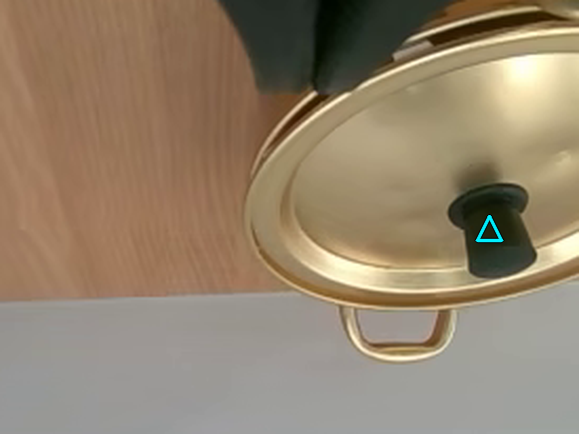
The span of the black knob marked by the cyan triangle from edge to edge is 2.0 cm.
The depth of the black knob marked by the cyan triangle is 27.2 cm.
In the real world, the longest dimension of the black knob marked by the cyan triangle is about 3.0 cm.
